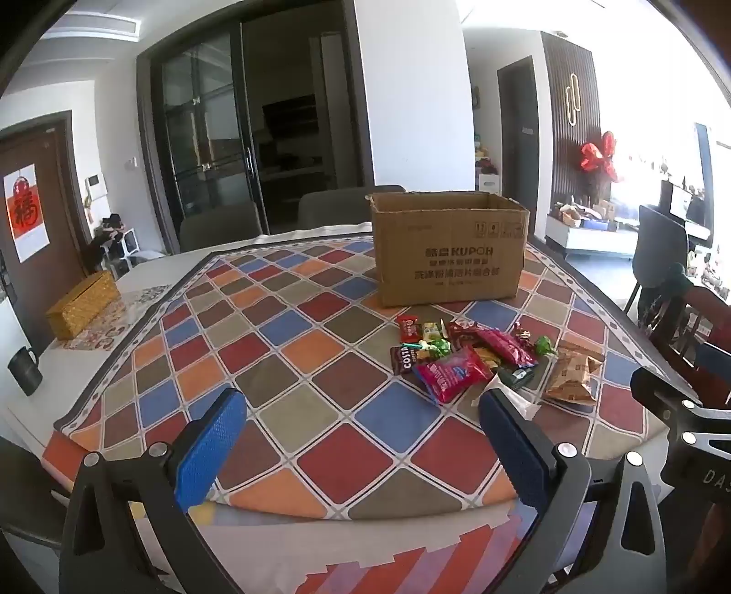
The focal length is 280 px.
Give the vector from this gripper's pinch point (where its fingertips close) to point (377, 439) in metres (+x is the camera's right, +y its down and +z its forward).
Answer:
(0.015, 0.088, 0.117)

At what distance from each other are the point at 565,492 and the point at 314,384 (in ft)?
0.967

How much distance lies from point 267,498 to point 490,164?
4.147m

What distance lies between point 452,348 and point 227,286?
490mm

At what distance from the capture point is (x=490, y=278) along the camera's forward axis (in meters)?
0.400

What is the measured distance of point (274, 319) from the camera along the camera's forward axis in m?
0.441

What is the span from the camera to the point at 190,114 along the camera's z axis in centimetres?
127.7

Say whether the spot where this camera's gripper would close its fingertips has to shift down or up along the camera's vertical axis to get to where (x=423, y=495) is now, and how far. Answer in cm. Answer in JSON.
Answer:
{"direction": "down", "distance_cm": 11.6}

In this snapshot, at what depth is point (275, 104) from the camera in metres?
2.743

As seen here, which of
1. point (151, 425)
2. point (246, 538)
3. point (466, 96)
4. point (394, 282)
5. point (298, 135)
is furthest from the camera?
point (298, 135)

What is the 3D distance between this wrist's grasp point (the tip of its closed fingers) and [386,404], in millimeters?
167

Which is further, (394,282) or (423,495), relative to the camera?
(394,282)

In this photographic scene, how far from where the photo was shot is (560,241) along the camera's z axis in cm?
201.1

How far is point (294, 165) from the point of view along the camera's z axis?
3214 mm

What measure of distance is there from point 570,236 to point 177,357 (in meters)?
2.666

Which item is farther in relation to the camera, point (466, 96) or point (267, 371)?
point (466, 96)

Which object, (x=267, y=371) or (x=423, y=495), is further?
(x=267, y=371)

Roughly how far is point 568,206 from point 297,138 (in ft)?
10.420

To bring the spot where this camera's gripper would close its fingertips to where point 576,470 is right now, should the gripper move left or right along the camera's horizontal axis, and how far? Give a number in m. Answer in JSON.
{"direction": "right", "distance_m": 0.058}

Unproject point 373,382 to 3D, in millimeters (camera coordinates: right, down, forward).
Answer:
(14, 81, 311)

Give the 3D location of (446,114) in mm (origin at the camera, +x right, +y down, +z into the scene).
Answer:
(470, -1095, 1237)

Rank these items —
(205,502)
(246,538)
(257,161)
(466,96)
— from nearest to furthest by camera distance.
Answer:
1. (246,538)
2. (205,502)
3. (466,96)
4. (257,161)

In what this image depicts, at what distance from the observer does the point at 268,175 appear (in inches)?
126.92

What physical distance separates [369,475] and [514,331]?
275 millimetres

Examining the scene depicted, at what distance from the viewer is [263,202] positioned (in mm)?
1646

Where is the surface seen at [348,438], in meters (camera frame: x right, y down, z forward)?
(-0.013, 0.123, 0.251)

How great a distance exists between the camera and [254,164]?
4.912 feet
